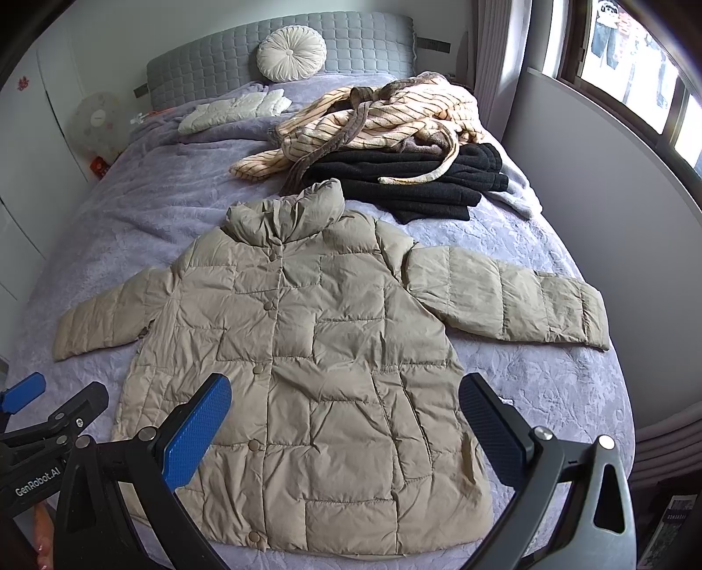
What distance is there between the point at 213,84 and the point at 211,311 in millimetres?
1503

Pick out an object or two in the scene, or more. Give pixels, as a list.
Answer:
- beige quilted puffer jacket (306,350)

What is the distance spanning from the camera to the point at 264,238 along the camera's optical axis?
465 millimetres

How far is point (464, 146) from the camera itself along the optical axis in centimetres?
57.0

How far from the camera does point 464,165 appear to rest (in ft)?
1.81

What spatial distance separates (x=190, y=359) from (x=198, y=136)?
992 millimetres

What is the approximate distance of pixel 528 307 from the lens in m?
0.36

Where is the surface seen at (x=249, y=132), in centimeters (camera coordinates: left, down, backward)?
(36.2, -59.7, -80.1)

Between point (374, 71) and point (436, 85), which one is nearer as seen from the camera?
point (436, 85)

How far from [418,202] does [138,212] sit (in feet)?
2.64

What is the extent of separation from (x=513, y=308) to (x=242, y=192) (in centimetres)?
65.6

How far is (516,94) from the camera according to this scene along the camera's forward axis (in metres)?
0.94

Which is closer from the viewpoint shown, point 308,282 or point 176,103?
point 308,282

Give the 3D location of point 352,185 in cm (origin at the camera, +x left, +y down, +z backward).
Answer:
(-0.4, -23.5, -53.5)

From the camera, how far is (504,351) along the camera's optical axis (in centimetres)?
33.8

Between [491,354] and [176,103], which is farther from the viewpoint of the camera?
[176,103]

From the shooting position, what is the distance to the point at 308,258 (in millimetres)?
441

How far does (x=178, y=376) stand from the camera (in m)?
0.33
